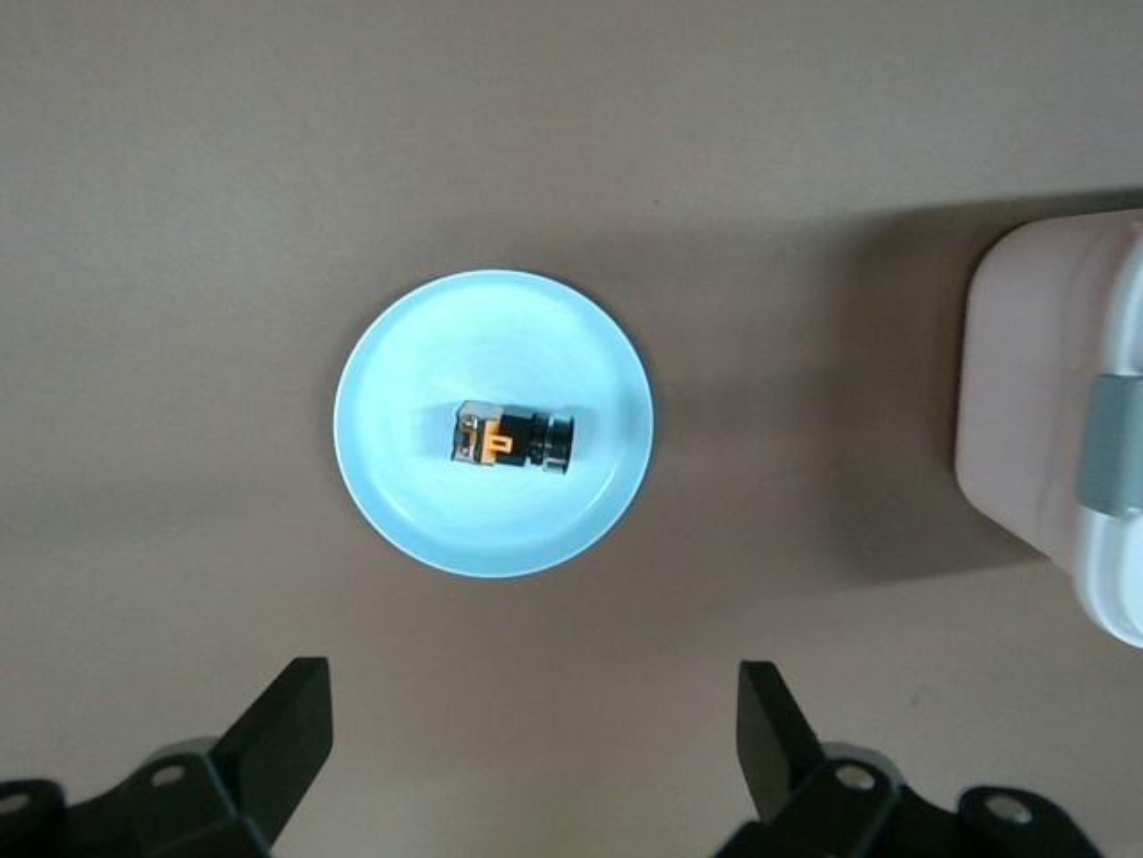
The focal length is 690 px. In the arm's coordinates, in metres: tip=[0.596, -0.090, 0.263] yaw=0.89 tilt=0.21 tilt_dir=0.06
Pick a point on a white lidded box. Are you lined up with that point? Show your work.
White lidded box: pixel (1070, 465)
Going straight down, the gripper lands at: (498, 450)
Offset right in the picture: about 0.285 m
Offset up in the picture: about -0.004 m
Picture right, in the arm's axes = (cos(yaw), sin(yaw)) = (cos(0.89), sin(0.89)) = (0.629, 0.777)
Picture up, in the arm's axes = (-sin(yaw), cos(yaw)) = (-0.777, 0.629)
Move = offset right * picture right + offset up * picture up = 0.285 * (0.629, 0.777) + (-0.004) * (-0.777, 0.629) = (0.182, 0.219) m
Target = tip + move = (0.596, -0.090) + (0.182, 0.219) = (0.778, 0.129) m
Length of the move = sqrt(0.182^2 + 0.219^2) = 0.285 m
Lined up (within 0.02 m)? 0.285 >= 0.02, so no
